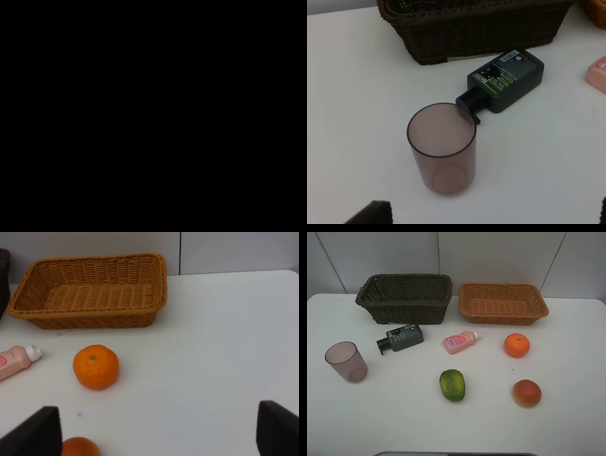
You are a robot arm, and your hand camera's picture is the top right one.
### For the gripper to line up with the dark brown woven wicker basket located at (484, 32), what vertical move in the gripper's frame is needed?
Up by 1 centimetre.

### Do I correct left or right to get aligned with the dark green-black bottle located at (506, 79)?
Right.

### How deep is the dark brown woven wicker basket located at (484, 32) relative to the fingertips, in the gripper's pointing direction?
About 42 centimetres.

